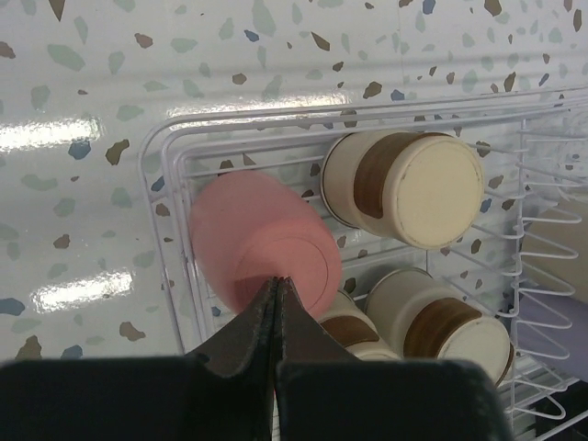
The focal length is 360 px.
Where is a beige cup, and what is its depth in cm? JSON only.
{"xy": [409, 187], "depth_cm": 19.0}
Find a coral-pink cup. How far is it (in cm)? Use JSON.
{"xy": [254, 230], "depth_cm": 14.9}
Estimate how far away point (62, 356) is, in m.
0.248
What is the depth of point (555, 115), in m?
0.371
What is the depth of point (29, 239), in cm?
23.1
